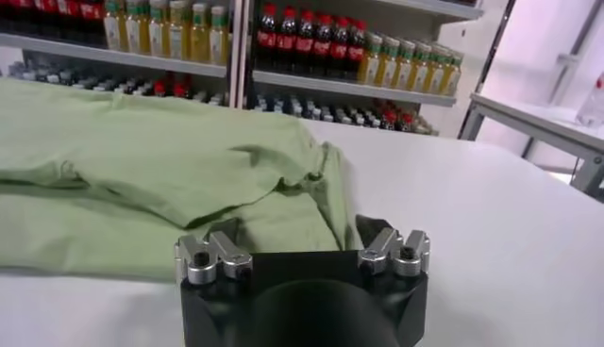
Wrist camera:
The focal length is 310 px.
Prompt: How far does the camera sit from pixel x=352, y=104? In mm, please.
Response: It's roughly 1559 mm from the lens.

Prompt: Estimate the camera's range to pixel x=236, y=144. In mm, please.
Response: I'd estimate 334 mm.

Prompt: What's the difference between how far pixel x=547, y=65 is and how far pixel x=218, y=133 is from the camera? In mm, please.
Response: Around 1672 mm, I think.

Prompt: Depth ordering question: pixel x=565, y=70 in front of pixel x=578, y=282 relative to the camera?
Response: nope

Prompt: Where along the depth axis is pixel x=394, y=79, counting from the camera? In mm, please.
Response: Its depth is about 1314 mm.

